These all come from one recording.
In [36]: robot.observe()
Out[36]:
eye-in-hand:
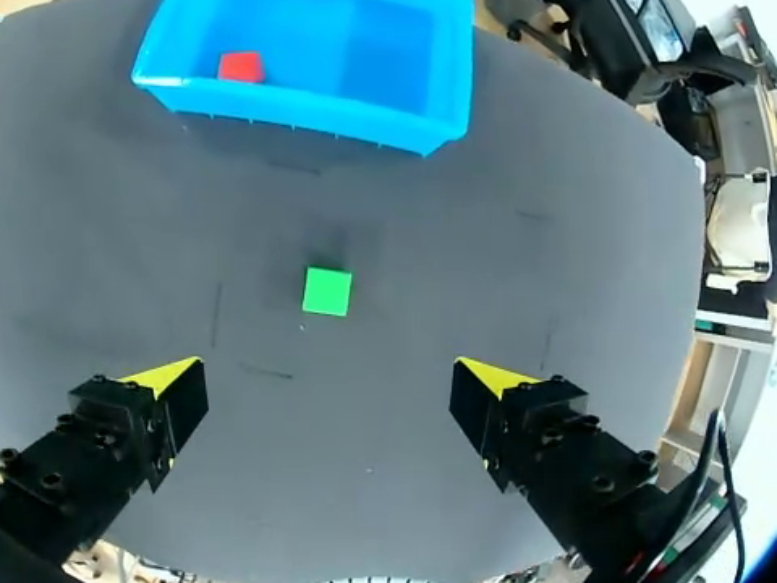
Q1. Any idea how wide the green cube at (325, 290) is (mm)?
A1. 31 mm

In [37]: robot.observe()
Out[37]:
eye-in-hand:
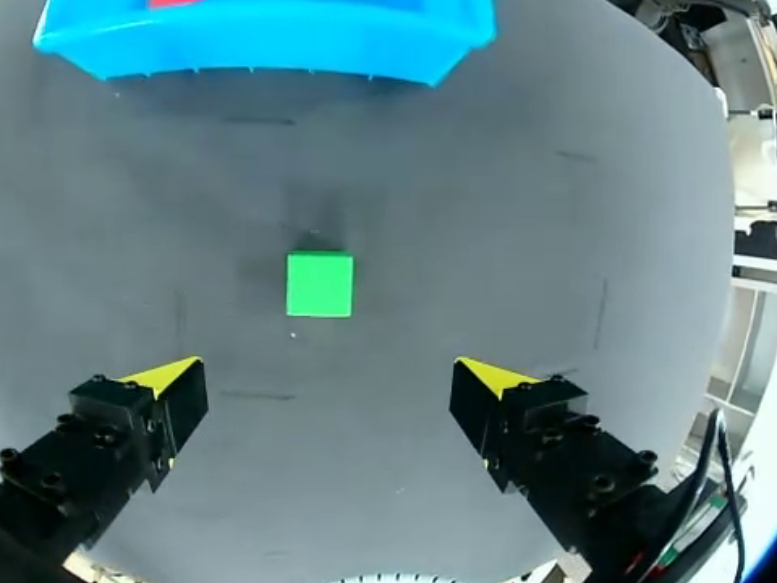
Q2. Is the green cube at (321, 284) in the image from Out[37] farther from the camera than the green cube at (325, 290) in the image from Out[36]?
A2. nope

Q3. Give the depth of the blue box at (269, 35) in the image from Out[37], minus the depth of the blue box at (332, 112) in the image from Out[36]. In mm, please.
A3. -75 mm

